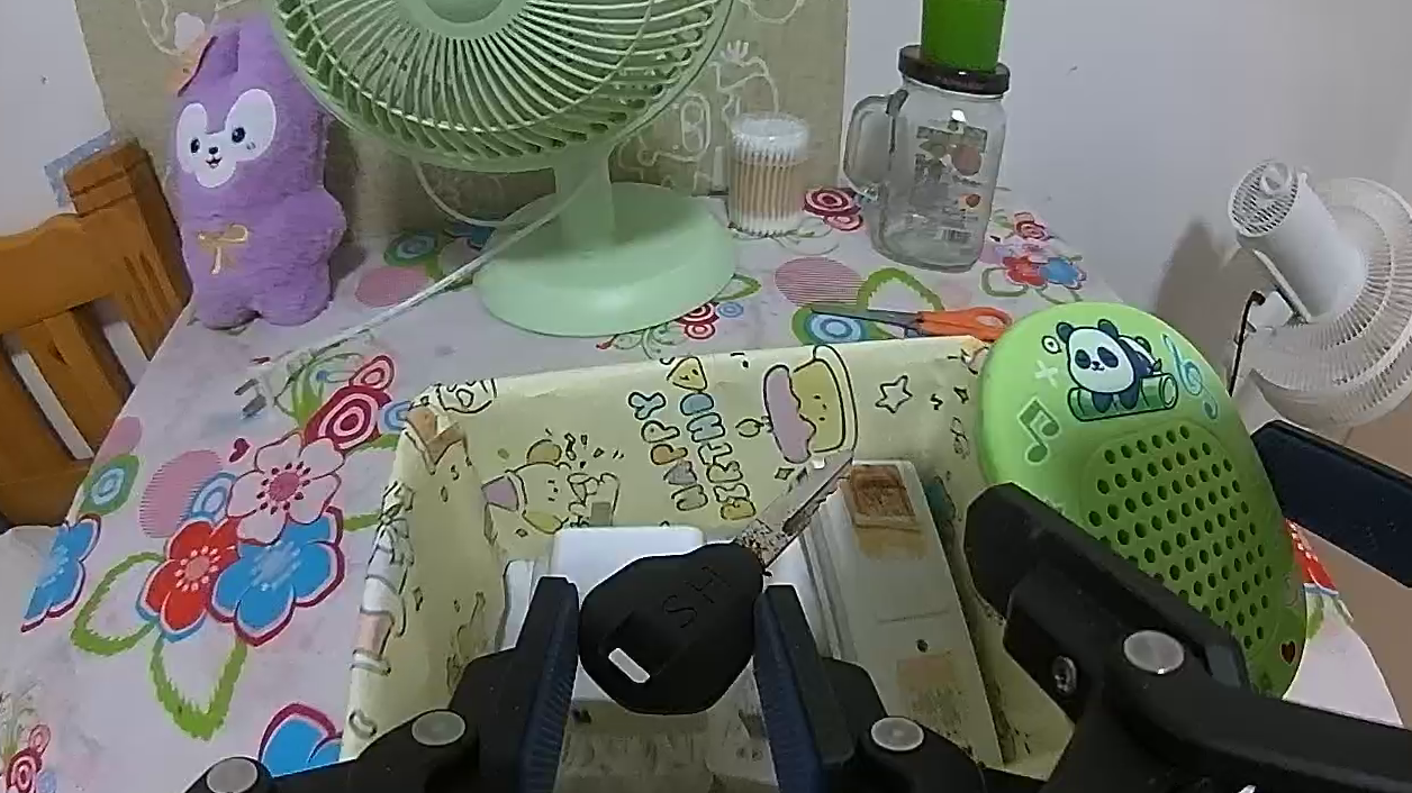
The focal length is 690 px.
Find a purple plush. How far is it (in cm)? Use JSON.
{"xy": [249, 178], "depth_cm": 37.1}
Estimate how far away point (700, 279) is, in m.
0.415
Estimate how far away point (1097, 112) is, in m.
0.503
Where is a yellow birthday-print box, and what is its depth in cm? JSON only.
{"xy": [473, 447], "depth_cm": 22.8}
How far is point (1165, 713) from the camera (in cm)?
4.6
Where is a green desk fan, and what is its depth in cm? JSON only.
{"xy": [507, 9], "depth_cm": 23.5}
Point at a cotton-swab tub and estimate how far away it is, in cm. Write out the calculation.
Pixel: (766, 172)
Edge pixels: (728, 172), (805, 176)
Span in pixels = sqrt((805 - 728)^2 + (176 - 172)^2) = 77 px
Actual span ≈ 5.3 cm
Distance = focal length * actual span / span in pixels = 690 * 5.3 / 77 = 47.5 cm
